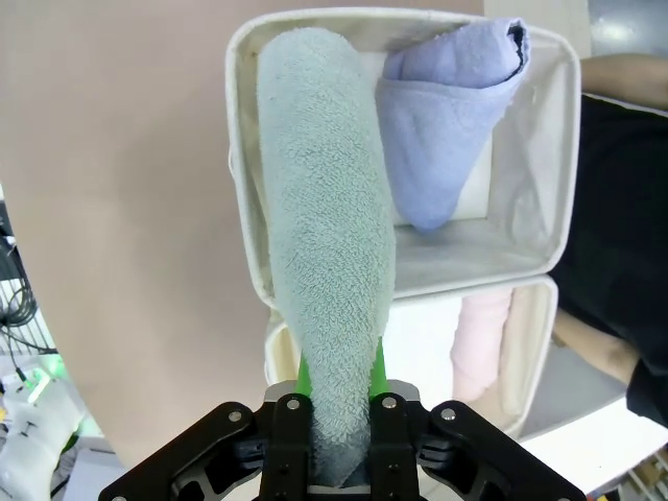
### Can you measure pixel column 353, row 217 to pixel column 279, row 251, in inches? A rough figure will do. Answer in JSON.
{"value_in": 1}

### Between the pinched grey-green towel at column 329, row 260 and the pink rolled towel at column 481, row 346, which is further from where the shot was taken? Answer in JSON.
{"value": "pink rolled towel"}

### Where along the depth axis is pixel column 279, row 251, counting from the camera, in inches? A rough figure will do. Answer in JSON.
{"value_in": 5}

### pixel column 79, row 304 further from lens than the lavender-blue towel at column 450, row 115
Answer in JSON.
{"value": true}

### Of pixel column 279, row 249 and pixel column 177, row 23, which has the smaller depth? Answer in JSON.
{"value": "pixel column 279, row 249"}

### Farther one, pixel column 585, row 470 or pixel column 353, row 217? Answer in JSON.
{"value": "pixel column 585, row 470"}

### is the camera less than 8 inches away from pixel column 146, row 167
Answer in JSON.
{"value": false}

